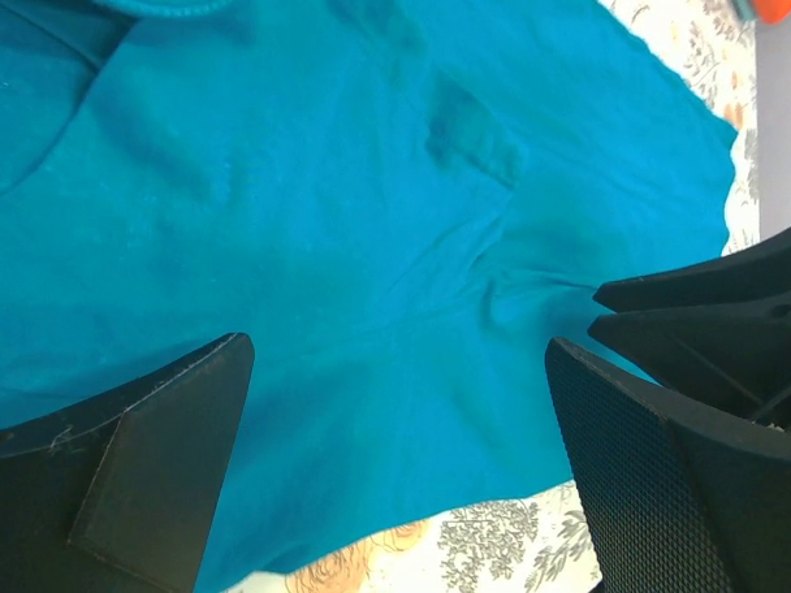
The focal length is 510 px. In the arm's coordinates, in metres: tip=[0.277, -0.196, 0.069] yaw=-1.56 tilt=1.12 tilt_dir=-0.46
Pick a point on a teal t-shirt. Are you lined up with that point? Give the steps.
Teal t-shirt: at (388, 173)
Spot straight below the gripper: (305, 340)
Error right in the picture ≈ 0.036 m
Error up in the picture ≈ 0.068 m
Picture right, in the arm's axes = (cos(yaw), sin(yaw)) = (cos(-1.56), sin(-1.56)) = (0.011, -1.000)
Picture up, in the arm's axes = (-sin(yaw), cos(yaw)) = (1.000, 0.011)
Move = error right · picture right + error up · picture up = 0.036 · (0.011, -1.000) + 0.068 · (1.000, 0.011) = (0.068, -0.035) m
Goal = tip + move = (0.277, -0.196) + (0.068, -0.035) = (0.345, -0.231) m
Distance to move = √(0.068² + (-0.035)²) = 0.076 m
Lined up (within 0.02 m)? 0.076 ≥ 0.02, so no
